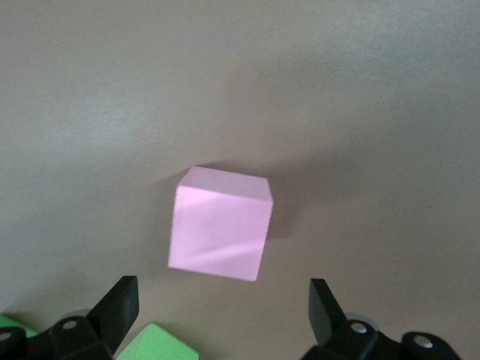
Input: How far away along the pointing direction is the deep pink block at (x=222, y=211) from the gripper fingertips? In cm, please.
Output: 2.5 centimeters
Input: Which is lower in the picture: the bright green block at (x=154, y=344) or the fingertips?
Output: the bright green block at (x=154, y=344)
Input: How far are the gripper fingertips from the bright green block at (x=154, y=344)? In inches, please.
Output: 5.9 inches
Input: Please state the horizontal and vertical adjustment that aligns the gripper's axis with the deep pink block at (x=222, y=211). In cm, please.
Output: 0.2 centimeters left, 4.2 centimeters up
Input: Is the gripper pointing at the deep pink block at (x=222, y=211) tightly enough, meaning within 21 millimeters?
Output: no
